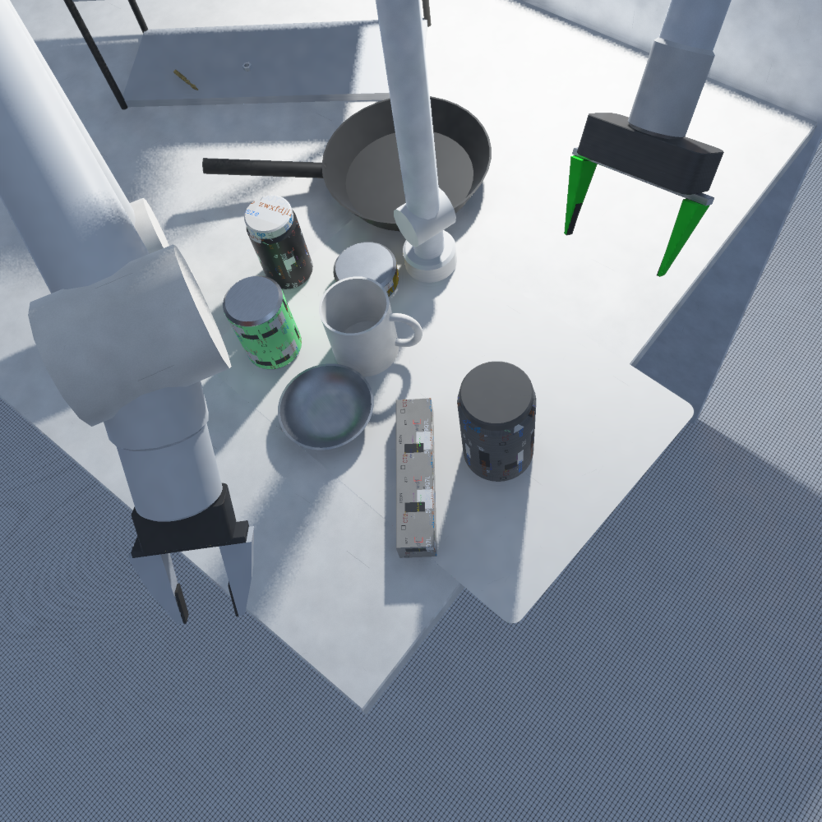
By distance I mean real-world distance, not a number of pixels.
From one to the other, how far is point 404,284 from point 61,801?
1402 millimetres

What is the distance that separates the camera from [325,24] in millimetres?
1354

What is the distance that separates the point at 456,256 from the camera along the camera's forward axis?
3.630 ft

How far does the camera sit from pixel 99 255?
21.37 inches

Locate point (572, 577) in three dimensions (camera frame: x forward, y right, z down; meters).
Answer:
(1.859, 0.364, 0.375)

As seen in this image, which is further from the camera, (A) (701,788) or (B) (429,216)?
(A) (701,788)

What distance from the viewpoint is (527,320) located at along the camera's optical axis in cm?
106.4

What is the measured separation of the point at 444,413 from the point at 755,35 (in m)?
0.680

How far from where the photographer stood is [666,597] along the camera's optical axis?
1.817m

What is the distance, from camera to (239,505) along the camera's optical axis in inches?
38.94

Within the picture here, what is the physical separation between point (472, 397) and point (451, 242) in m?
0.317

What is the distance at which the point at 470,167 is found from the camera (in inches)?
46.84

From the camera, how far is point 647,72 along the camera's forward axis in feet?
2.050

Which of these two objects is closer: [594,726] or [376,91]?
[376,91]

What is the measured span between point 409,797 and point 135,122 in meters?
1.376

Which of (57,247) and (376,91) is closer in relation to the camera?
(57,247)

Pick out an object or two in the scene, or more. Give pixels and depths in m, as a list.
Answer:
- can [262,321]: 0.977 m
- mug [360,314]: 1.071 m

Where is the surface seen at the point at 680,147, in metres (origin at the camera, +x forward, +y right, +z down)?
(0.616, 0.201, -0.197)
